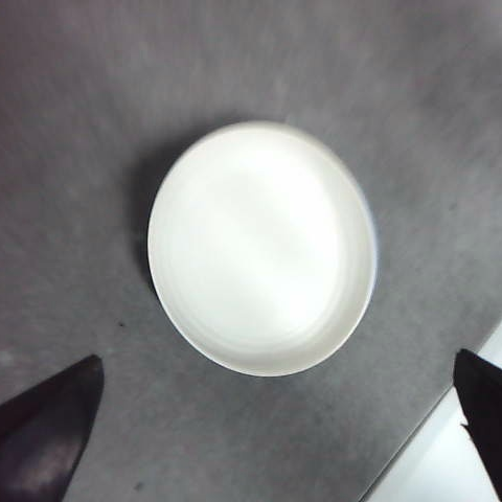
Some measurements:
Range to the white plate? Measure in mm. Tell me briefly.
Approximately 407mm.

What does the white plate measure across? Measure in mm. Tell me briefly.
Probably around 201mm.

